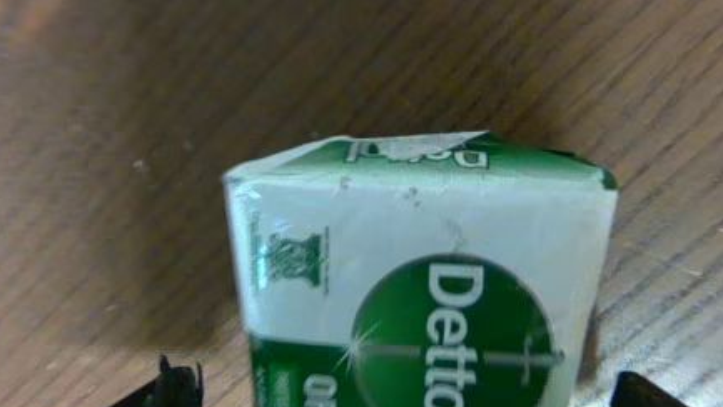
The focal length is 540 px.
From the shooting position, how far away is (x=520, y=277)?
0.228 ft

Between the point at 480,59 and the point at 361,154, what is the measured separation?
31mm

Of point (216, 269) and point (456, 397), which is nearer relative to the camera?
point (456, 397)

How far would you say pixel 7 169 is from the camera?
11.4 centimetres

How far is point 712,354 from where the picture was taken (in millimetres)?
96

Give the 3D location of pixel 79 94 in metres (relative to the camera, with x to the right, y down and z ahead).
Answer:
(-0.054, -0.021, 0.109)

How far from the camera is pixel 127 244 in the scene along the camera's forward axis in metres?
0.113

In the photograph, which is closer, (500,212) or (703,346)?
(500,212)

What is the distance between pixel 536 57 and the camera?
9.3 cm

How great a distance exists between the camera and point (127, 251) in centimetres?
11.3

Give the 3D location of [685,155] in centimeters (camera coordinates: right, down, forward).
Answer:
(5.7, -0.8, 9.1)

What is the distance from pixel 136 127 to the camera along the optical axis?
0.108m

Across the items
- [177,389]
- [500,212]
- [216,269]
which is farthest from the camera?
[216,269]

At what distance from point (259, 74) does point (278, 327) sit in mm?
48

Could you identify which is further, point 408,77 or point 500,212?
point 408,77

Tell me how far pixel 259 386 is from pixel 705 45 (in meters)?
0.091

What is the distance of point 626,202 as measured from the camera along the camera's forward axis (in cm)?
9.4

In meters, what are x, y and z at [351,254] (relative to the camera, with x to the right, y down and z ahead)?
(-0.001, 0.007, 0.073)

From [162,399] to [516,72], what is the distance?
0.078m

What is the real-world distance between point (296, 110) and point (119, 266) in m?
0.049

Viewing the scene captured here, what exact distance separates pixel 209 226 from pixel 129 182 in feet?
0.059

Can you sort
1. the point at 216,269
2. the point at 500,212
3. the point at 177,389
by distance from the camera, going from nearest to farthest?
the point at 500,212, the point at 177,389, the point at 216,269

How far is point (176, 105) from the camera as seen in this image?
0.346 feet
